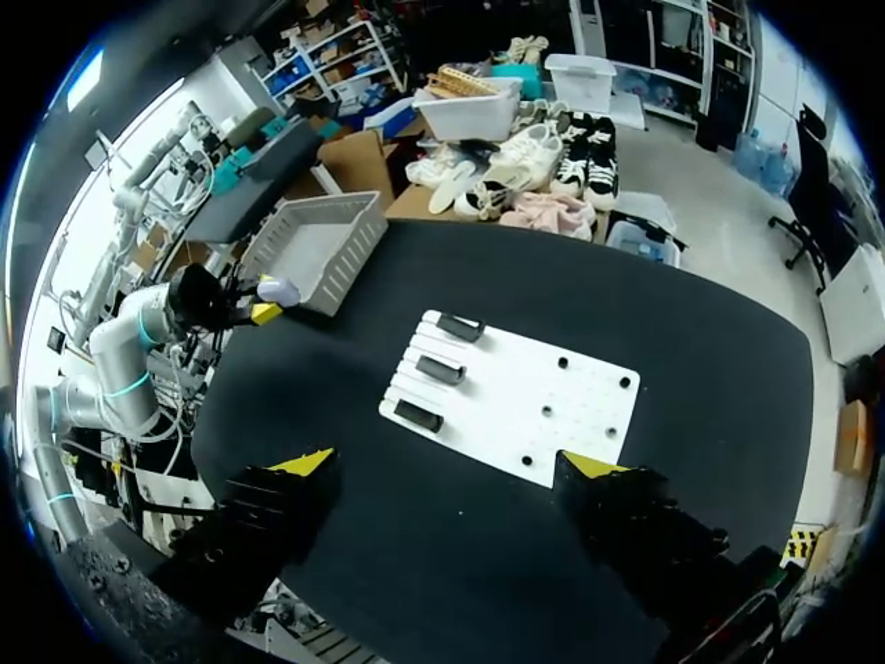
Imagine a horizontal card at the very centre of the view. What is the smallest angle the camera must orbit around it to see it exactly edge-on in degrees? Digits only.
58
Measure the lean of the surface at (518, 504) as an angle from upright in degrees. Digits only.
90
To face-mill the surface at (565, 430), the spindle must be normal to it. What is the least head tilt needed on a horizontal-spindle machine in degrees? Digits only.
90
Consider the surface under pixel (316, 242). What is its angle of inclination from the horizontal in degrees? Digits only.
1
